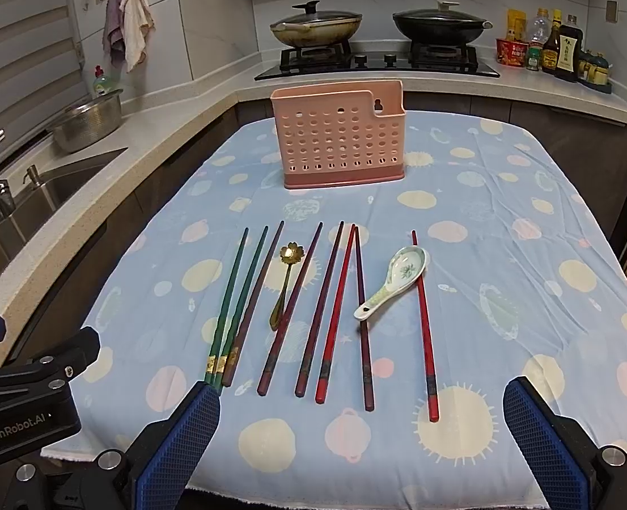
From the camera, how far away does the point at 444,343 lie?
292mm

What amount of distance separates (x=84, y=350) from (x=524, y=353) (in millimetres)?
332

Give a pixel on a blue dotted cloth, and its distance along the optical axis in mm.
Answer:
(532, 303), 307 mm

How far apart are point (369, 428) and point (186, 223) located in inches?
15.58

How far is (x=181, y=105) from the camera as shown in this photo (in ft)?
3.114

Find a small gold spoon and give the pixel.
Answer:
(285, 283)

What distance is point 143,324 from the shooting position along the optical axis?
0.362 m

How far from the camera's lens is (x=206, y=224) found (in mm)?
493

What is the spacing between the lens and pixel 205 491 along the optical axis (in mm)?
260

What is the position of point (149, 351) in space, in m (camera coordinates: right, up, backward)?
(-0.175, -0.096, -0.331)

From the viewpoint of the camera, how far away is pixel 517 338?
0.279m

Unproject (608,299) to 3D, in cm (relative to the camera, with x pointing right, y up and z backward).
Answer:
(33.0, -4.3, -29.1)

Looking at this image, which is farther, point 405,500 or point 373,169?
point 373,169

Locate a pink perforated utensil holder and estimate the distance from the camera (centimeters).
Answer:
[342, 141], 48.6 centimeters

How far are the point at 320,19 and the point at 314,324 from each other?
1073 millimetres

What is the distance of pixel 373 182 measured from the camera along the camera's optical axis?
1.714ft

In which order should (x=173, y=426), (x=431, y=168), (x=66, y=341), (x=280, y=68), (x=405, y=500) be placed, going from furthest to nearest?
(x=280, y=68)
(x=431, y=168)
(x=405, y=500)
(x=66, y=341)
(x=173, y=426)

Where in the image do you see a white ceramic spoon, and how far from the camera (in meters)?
(395,283), 0.352 meters

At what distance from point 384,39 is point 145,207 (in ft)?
3.901

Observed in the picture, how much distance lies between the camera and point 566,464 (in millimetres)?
57

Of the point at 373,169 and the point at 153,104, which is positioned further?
the point at 153,104
